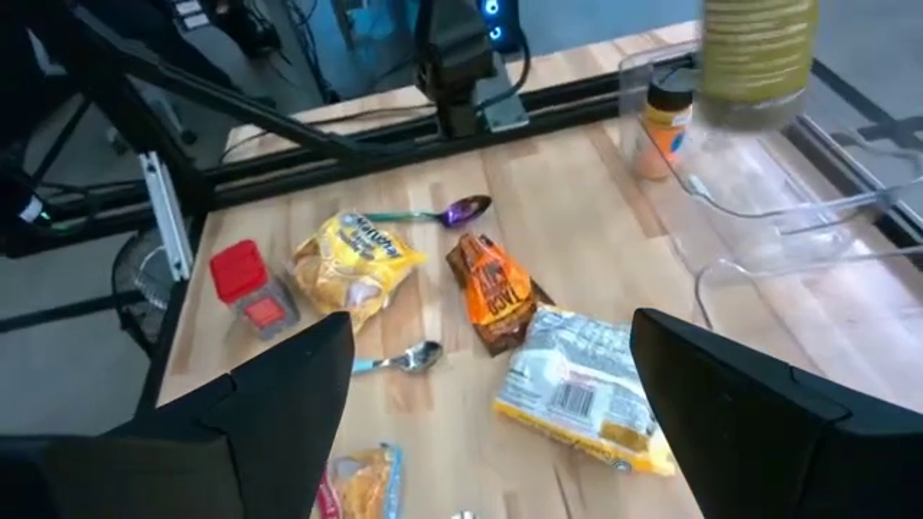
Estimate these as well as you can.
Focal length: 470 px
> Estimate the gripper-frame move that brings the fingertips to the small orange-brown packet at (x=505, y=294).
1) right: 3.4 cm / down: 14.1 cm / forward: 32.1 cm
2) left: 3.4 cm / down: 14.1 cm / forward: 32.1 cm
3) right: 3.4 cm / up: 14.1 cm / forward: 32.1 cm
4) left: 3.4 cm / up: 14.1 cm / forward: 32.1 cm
1)
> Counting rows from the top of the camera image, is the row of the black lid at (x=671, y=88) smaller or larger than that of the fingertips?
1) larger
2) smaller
2)
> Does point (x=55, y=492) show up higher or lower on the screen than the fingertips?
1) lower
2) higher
1)
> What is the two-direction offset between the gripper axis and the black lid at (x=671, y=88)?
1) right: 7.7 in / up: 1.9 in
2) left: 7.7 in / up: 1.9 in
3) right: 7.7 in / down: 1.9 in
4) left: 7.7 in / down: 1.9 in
1)
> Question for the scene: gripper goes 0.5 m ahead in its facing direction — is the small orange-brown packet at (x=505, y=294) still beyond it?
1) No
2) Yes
1)
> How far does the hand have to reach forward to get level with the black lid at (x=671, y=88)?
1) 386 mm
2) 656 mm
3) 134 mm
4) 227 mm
1)
